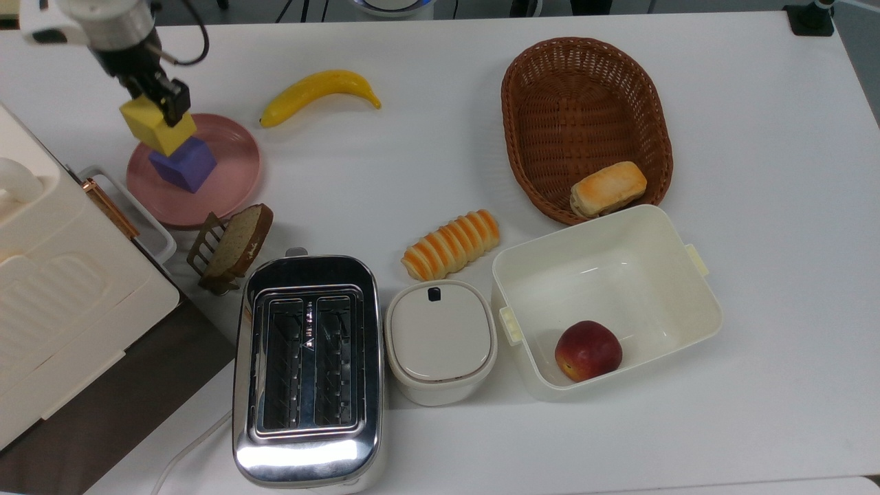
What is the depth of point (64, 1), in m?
0.602
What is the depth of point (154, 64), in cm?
72.0
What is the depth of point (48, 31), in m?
0.631
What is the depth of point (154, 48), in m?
0.706
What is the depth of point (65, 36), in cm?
64.0
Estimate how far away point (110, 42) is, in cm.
64.9
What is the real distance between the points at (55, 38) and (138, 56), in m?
0.080
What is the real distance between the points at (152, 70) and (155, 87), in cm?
2.8
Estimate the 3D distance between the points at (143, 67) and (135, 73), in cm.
1.2
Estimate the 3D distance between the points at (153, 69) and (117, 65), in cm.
4.1
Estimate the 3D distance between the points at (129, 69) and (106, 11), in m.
0.098
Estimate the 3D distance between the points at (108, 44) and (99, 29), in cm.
2.4
